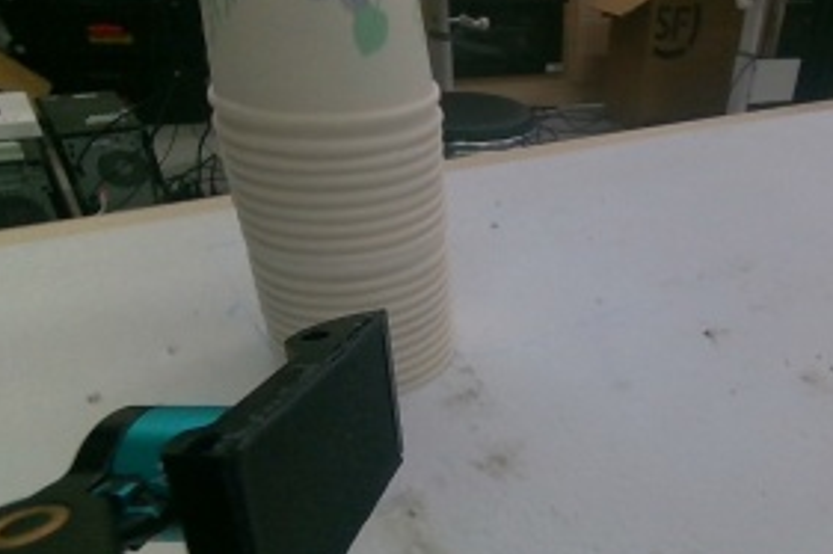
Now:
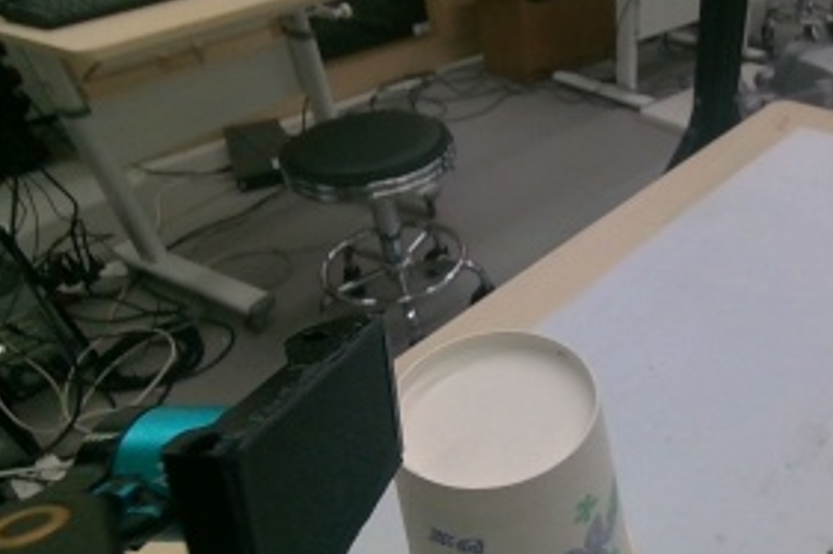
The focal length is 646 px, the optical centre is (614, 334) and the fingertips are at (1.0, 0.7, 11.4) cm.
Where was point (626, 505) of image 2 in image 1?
[519, 263]
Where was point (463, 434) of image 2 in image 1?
out of view
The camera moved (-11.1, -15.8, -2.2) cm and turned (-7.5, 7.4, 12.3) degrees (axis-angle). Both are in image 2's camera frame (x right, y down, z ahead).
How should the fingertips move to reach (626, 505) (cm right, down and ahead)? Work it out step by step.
Same point in image 1: (519, 263)
Lens distortion: small
With the camera's turn undone = (519, 263) rotated by (7.5, -7.4, -12.3) degrees = (406, 205)
Parallax in y = 205 - 505 = -300 px
Pixels from centre = 205 - 334 = -129 px
Depth = (focal length · move down - pixels from centre · move ahead) / parallax = (646 · (-15.8) - (-129) · (-2.2)) / (-300) = (-10206.8 - 283.8) / (-300) = -10490.6 / (-300) = 35.0 cm
Right of the camera = (x - centre x) · depth / focal length = (626 - 614) · 35.0 / 646 = 0.7 cm
Down from the camera = (y - centre y) · depth / focal length = (505 - 334) · 35.0 / 646 = 9.3 cm
From the fingertips = (right, down, depth) - fingertips = (0.7, 9.3, 35.0) - (1.0, 0.7, 11.4) = (-0.3, 8.6, 23.6) cm
Would the fingertips close on that exact spot? no
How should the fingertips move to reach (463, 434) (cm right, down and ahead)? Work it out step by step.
Same point in image 1: out of view, so can't triangulate
Depth ≈ 15.6 cm
Right of the camera = (x - centre x) · depth / focal length = (463 - 614) · 15.6 / 646 = -3.6 cm
Down from the camera = (y - centre y) · depth / focal length = (434 - 334) · 15.6 / 646 = 2.4 cm
From the fingertips = (right, down, depth) - fingertips = (-3.6, 2.4, 15.6) - (1.0, 0.7, 11.4) = (-4.6, 1.7, 4.2) cm
Would the fingertips close on that exact spot? no
